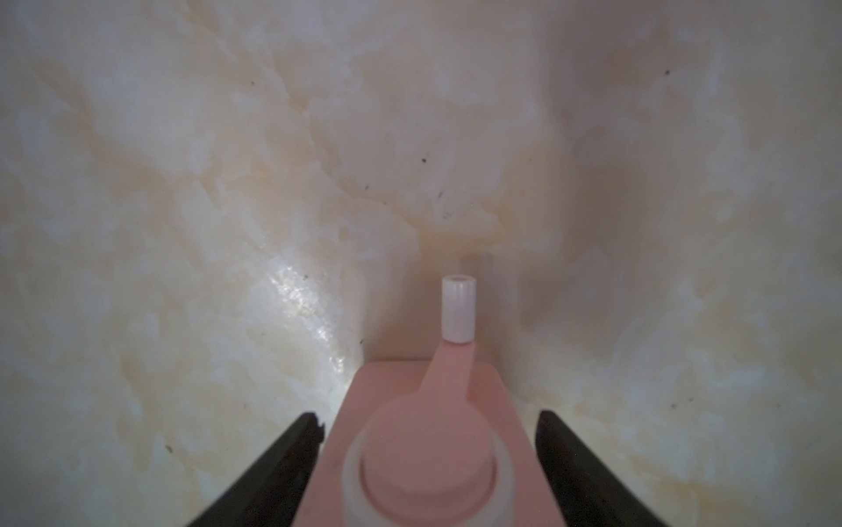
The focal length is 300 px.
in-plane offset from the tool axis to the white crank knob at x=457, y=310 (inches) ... right by 0.4; up by 1.1
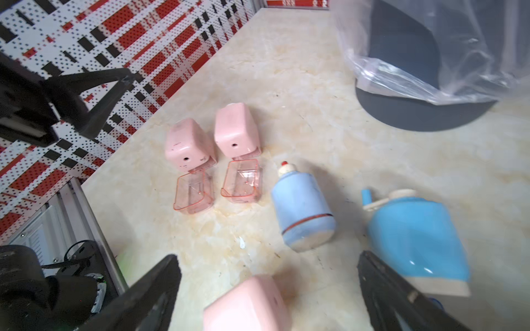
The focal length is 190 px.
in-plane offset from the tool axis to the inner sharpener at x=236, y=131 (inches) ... left by 1.9; up by 0.1
